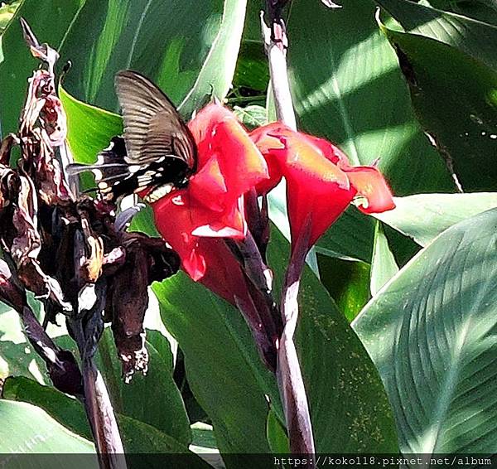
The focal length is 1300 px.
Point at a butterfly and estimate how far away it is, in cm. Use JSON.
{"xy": [144, 145], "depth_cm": 50.0}
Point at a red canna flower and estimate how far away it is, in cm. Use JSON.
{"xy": [262, 172], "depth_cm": 48.5}
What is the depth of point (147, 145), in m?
0.500
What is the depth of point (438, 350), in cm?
72.8
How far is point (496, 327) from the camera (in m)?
0.723
